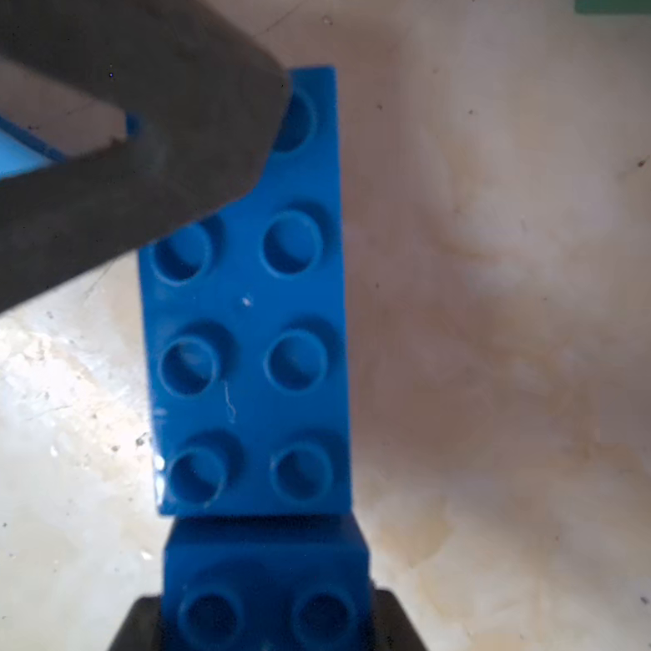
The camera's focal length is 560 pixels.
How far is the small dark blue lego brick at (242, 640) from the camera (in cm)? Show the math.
True span: about 3.1 cm
Edge pixels: (163, 640), (369, 640)
Span in pixels = 369 - 163 = 206 px
Depth = focal length * true span / span in pixels = 560 * 3.1 / 206 = 8.4 cm
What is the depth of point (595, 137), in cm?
13.5
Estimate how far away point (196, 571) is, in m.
0.083
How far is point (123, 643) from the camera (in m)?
0.082
